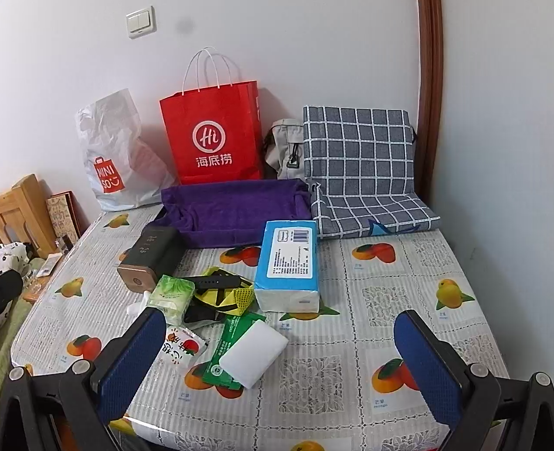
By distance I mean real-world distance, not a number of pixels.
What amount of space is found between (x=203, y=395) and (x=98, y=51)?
92.5 cm

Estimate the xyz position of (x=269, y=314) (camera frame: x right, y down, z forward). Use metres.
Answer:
(-0.012, 0.132, 0.385)

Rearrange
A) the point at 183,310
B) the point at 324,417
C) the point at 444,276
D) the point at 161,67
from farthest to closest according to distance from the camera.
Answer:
1. the point at 161,67
2. the point at 444,276
3. the point at 183,310
4. the point at 324,417

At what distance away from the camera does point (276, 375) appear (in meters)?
0.304

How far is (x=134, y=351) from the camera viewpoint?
77 mm

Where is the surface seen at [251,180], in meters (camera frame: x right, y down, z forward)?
(-0.067, -0.118, 0.690)

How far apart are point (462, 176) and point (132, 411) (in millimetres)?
829

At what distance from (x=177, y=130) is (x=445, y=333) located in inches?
27.75

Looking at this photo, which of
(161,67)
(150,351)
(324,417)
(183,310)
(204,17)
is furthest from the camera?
(161,67)

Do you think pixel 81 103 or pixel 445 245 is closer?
pixel 445 245

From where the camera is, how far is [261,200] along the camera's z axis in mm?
638

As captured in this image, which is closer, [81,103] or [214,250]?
[214,250]

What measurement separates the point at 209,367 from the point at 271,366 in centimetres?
8.3

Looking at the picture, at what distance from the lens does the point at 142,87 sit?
645 millimetres

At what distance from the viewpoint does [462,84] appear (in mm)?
483

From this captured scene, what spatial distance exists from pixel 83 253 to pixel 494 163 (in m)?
0.975

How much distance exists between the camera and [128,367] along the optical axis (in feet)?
0.234

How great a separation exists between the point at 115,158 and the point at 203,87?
30.7 centimetres

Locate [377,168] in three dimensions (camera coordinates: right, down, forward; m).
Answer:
(0.233, -0.133, 0.586)

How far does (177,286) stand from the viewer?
14.84 inches

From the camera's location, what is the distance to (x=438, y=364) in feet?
0.218

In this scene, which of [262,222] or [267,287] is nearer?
[267,287]

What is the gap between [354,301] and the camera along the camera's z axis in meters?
0.387
